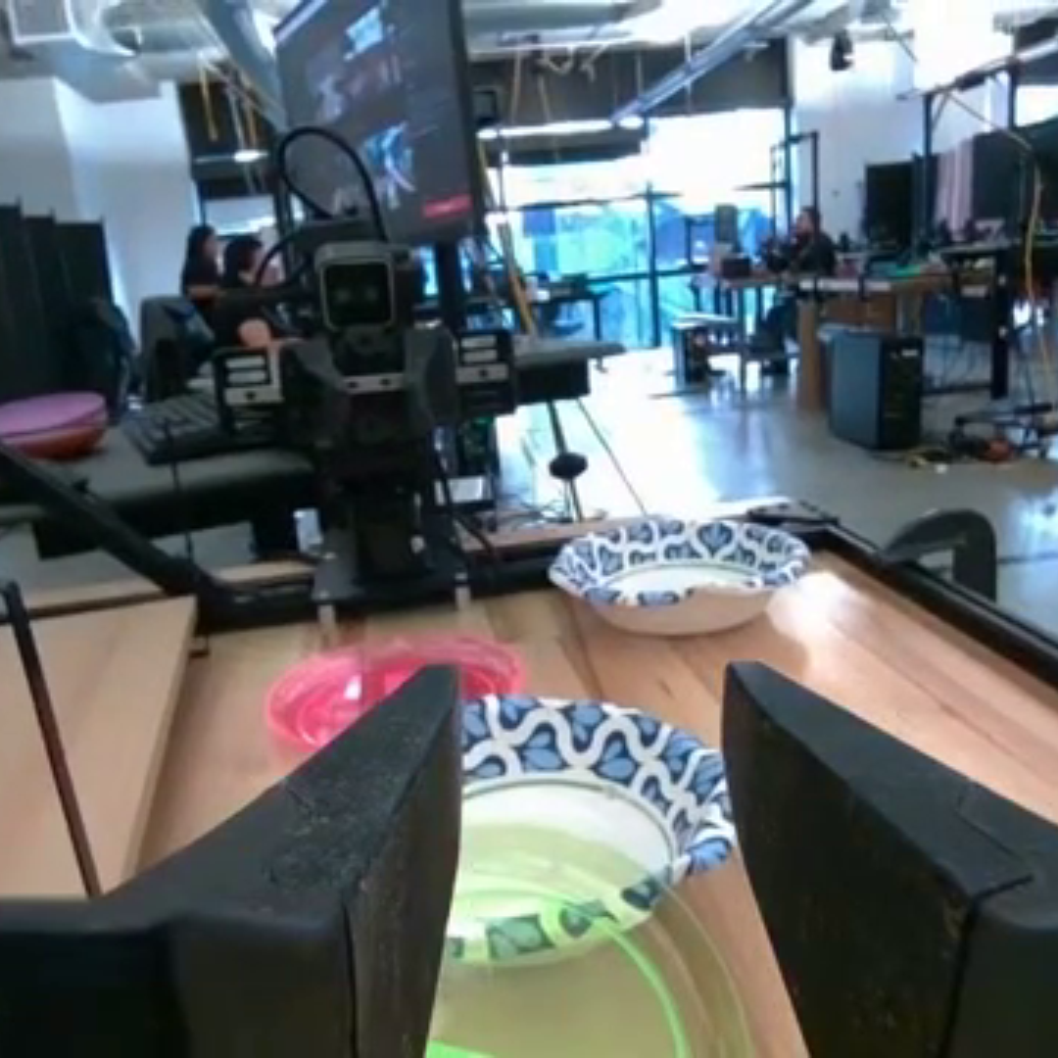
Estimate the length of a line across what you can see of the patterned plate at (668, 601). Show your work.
Physical size: about 16.7 cm
Edge pixels: (551, 576), (797, 576)
Apparent size = 797 - 551 = 246 px
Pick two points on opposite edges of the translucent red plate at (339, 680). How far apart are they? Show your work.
Physical size: about 15.4 cm
Edge pixels: (269, 715), (504, 648)
Apparent size = sqrt((504 - 269)^2 + (715 - 648)^2) = 244 px
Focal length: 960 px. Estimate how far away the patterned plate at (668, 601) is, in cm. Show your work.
Distance from the camera = focal length * physical size / apparent size = 960 * 16.7 / 246 = 65.2 cm
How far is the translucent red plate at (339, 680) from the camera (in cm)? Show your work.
Distance from the camera = focal length * physical size / apparent size = 960 * 15.4 / 244 = 60.6 cm
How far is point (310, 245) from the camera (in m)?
0.60
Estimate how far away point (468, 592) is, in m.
0.75
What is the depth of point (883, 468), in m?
4.25
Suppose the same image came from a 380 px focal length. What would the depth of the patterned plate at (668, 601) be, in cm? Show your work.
Distance from the camera = focal length * physical size / apparent size = 380 * 16.7 / 246 = 25.8 cm
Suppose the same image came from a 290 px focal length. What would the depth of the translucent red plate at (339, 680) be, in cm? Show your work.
Distance from the camera = focal length * physical size / apparent size = 290 * 15.4 / 244 = 18.3 cm
